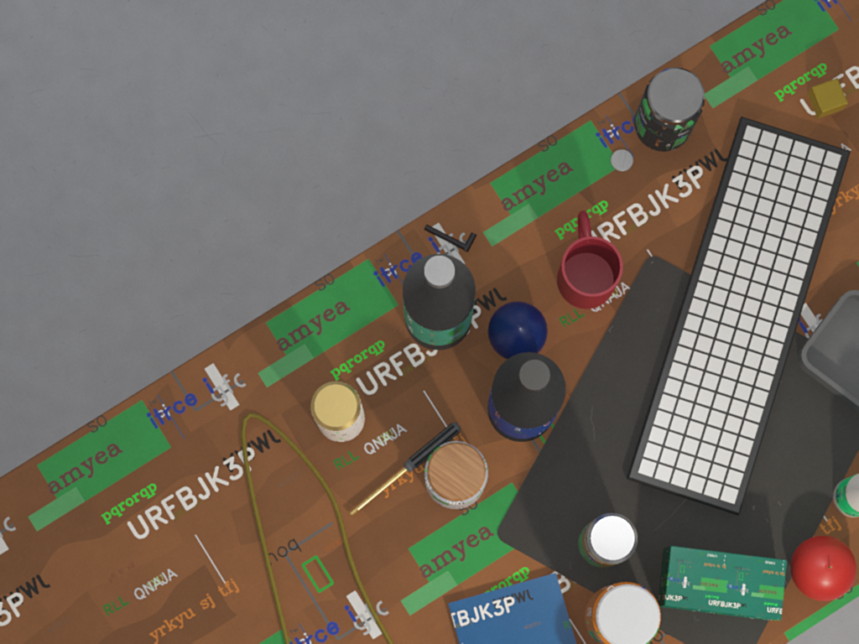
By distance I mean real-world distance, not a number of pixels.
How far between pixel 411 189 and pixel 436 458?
2.790 ft

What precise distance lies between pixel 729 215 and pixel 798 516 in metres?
0.345

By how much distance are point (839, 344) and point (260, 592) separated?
0.704m

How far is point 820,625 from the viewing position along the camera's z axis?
2.869 meters

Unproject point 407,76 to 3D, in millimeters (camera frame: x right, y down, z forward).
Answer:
(-32, -357, 2987)

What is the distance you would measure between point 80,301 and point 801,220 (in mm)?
1115

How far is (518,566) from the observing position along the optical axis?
7.460 ft

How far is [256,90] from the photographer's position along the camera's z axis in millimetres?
2984

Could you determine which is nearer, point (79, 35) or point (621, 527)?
point (621, 527)

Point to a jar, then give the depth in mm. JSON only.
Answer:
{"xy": [455, 475], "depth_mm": 2179}

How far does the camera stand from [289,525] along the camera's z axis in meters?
2.281

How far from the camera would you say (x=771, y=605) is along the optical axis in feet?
7.202

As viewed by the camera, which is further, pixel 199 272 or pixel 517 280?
pixel 199 272

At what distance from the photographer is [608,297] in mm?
2289

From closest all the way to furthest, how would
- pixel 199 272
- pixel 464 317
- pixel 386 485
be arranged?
pixel 464 317, pixel 386 485, pixel 199 272

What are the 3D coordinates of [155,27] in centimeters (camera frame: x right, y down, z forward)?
(-40.0, -43.1, 299.9)

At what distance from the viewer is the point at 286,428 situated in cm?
229.7

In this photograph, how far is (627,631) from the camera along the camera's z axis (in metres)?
2.130
